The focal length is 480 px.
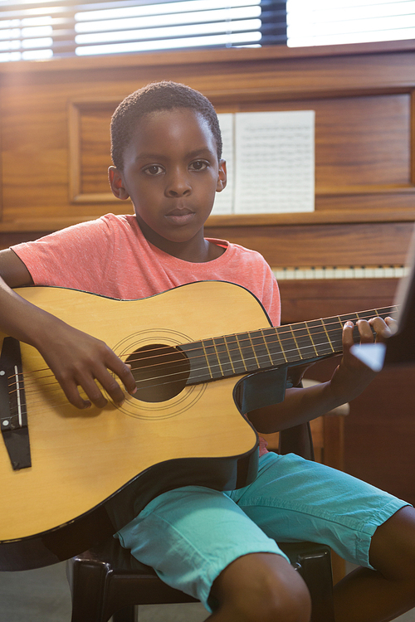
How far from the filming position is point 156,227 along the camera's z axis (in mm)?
1114

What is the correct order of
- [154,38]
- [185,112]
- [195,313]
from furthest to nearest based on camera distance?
[154,38]
[185,112]
[195,313]

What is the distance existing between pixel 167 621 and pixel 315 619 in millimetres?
787

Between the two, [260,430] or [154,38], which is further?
[154,38]

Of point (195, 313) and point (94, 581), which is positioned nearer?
point (94, 581)

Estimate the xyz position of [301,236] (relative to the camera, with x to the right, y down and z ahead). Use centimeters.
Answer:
(38, -30, 195)

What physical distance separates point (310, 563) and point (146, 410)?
37cm

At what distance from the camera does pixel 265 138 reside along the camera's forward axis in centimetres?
206

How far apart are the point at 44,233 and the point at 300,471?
159 centimetres

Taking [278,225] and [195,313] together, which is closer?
[195,313]

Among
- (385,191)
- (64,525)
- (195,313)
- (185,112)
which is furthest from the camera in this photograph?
(385,191)

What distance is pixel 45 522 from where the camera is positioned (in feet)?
2.25

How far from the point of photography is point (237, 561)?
0.65m

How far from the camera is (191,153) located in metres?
1.09

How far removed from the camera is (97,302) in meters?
0.94

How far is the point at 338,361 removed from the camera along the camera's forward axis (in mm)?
2102

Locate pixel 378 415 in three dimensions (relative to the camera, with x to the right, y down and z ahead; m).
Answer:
(0.74, 0.45, 2.07)

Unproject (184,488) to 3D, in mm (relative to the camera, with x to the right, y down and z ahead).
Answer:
(-38, 297, 799)

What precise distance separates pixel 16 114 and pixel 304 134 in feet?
4.22

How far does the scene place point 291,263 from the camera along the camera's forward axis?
1.94 m

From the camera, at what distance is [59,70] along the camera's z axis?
2.11 meters

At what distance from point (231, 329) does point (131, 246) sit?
34 cm

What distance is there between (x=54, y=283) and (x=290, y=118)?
57.3 inches
